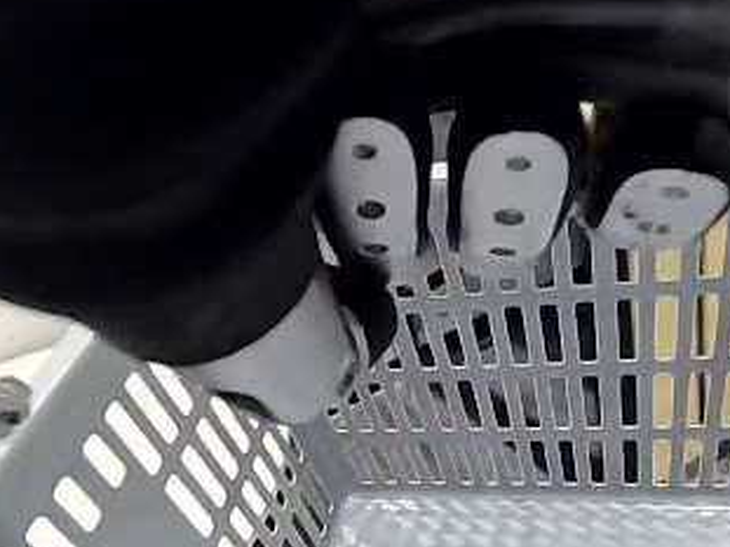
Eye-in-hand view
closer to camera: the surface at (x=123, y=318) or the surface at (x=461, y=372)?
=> The surface at (x=123, y=318).
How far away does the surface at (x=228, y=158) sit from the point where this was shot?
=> 0.062 meters.
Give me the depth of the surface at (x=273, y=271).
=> 0.073 meters.
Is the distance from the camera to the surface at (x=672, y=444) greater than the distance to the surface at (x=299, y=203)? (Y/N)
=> Y.
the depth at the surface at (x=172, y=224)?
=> 0.063 meters.
